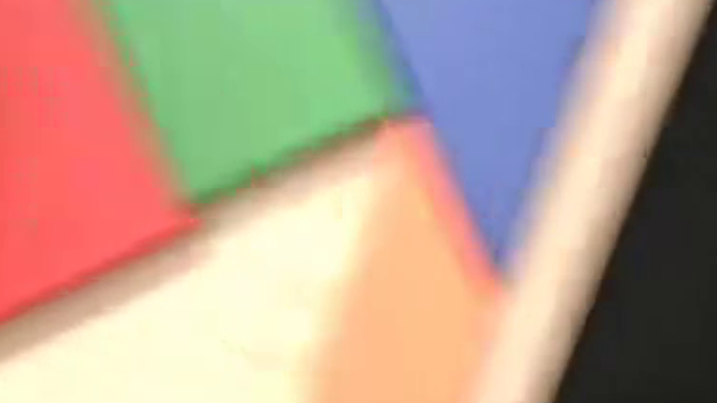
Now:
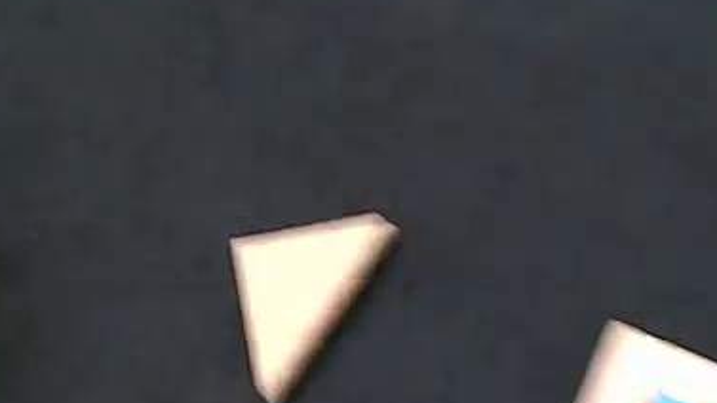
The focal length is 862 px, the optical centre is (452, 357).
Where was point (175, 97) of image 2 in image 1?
out of view
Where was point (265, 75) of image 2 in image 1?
out of view
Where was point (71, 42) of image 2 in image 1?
out of view
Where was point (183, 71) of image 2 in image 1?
out of view
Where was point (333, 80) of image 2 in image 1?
out of view
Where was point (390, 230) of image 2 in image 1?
out of view
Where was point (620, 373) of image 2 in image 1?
out of view
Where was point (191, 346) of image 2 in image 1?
out of view
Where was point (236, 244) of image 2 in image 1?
out of view
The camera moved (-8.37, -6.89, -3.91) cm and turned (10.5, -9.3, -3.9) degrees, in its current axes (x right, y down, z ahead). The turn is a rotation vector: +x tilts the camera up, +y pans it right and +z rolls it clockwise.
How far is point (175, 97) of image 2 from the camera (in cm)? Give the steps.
Match in image 1: out of view, so can't triangulate
Depth ≈ 20.8 cm
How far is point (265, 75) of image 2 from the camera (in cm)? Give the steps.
Match in image 1: out of view, so can't triangulate
Depth ≈ 20.6 cm
